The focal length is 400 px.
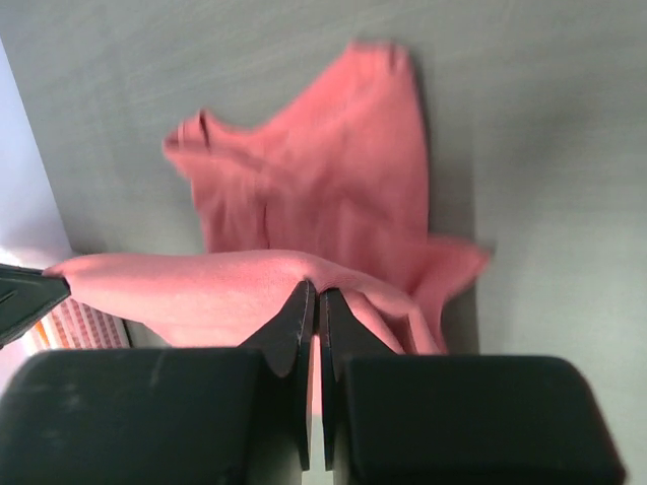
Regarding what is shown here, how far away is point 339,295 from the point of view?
0.12 m

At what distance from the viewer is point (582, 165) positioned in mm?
170

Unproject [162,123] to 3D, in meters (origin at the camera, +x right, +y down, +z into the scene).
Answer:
(-0.153, -0.113, 0.376)

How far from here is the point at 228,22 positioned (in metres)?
0.28

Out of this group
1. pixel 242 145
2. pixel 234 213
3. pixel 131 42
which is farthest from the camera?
pixel 131 42

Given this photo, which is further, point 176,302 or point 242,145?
point 242,145

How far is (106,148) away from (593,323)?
1.662 feet

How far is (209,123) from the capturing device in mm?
323

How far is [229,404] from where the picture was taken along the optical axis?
3.3cm

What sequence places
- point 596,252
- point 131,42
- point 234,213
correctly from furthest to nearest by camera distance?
point 131,42, point 234,213, point 596,252

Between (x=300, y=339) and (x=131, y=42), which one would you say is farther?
(x=131, y=42)

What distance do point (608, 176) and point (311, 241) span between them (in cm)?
17.4

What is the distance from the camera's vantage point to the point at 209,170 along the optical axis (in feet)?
1.11

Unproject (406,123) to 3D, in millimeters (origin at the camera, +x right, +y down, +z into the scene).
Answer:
(45, -64, 213)

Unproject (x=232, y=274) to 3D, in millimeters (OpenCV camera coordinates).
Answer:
(-40, 14, 173)

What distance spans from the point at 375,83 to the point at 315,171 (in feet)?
0.23

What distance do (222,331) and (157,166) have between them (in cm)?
27.2

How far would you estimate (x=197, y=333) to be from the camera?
211 millimetres

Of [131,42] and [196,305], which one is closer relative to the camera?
[196,305]

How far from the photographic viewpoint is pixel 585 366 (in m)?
0.20

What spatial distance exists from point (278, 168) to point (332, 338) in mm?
213

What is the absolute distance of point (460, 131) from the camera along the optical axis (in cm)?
19.9

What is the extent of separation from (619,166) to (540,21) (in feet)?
0.23
